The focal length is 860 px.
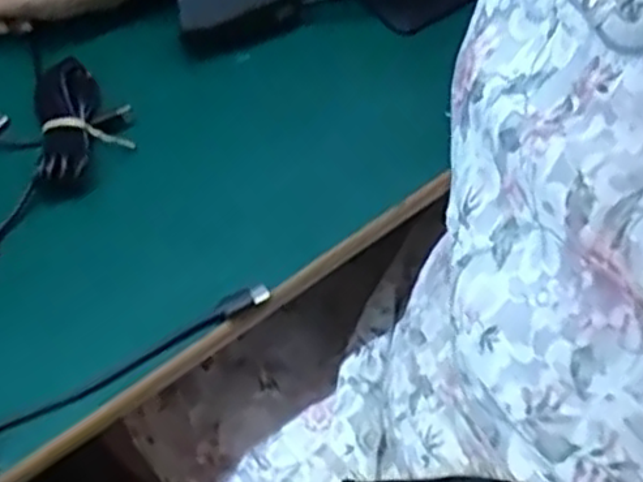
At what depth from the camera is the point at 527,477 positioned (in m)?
0.24

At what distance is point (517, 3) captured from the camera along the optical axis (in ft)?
1.00

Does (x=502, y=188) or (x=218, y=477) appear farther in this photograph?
(x=218, y=477)

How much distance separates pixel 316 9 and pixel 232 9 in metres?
0.05

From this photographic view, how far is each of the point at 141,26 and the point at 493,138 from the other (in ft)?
0.96

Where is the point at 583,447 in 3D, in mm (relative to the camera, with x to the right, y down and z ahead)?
(68, 54, 221)

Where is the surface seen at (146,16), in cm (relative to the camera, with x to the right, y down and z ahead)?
(-10.3, -13.2, 51.1)

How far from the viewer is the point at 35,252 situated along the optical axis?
44.6 cm

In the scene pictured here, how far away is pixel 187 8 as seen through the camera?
477 millimetres

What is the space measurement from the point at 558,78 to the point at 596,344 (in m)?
0.09

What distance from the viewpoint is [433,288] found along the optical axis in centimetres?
43.2

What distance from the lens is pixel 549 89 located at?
0.27 meters

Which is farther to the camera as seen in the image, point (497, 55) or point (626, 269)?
point (497, 55)

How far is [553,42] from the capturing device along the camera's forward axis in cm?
28.5

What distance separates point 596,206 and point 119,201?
0.30m

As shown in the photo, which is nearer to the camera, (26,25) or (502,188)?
(502,188)

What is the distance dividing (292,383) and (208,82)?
18.4 centimetres

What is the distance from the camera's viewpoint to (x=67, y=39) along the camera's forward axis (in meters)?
0.49

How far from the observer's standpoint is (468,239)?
284 mm

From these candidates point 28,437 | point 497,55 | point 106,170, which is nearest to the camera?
point 497,55

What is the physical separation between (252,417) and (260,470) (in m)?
0.03

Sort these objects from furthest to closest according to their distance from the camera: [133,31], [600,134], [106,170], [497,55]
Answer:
[133,31], [106,170], [497,55], [600,134]

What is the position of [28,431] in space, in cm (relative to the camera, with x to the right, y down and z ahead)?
(-12.6, 8.2, 37.0)
